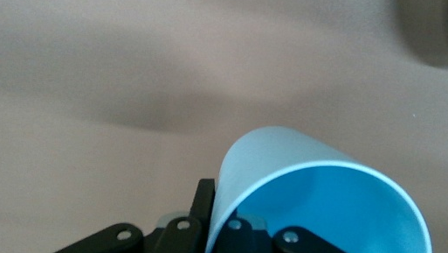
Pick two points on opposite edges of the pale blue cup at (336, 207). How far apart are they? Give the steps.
Physical size ≈ 7.6 cm
Endpoints: (214, 207), (417, 208)
Apparent size = √((417 - 214)² + (208 - 207)²) = 203 px
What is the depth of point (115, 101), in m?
0.264
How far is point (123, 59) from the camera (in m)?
0.252
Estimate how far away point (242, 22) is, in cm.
24.7
